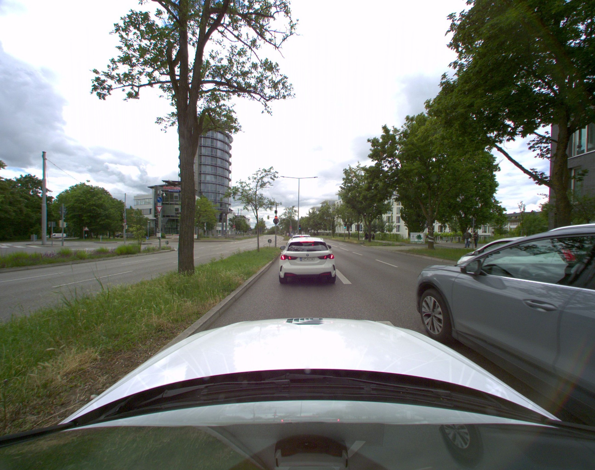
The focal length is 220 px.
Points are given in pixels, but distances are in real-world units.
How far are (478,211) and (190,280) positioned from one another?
35.7m

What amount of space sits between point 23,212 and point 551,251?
2910 inches

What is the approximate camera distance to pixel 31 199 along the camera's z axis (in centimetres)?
5370

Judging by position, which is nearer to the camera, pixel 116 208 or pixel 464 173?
pixel 464 173

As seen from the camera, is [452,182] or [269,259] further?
[452,182]

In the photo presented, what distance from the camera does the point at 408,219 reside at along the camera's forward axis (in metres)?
32.5

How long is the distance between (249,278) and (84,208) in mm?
61697

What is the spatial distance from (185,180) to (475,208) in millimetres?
38936

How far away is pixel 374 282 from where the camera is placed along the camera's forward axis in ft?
23.0

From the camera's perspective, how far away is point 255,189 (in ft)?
52.2

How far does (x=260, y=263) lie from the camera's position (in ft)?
34.4

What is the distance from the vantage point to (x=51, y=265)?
39.9 ft

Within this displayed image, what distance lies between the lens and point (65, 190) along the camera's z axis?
181 ft

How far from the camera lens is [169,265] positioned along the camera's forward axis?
39.1ft

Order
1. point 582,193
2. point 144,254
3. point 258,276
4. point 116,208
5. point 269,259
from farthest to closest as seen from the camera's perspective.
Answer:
point 116,208 → point 144,254 → point 582,193 → point 269,259 → point 258,276

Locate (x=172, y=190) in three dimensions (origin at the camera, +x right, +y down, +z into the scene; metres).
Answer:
(-37.20, -12.25, 63.95)

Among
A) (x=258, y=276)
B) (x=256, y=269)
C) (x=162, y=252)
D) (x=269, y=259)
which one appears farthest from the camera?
(x=162, y=252)

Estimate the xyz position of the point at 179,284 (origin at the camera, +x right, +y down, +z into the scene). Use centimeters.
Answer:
(-297, 122, 540)

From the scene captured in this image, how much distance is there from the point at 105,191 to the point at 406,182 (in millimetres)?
70512

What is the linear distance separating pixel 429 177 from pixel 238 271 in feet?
51.4

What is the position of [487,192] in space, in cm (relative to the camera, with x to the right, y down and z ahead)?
(2320, -510, 2774)

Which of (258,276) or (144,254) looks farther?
(144,254)

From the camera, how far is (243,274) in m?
7.48
